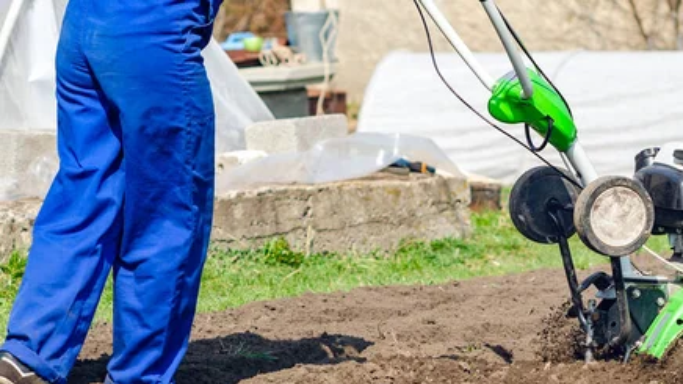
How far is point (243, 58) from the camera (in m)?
26.17
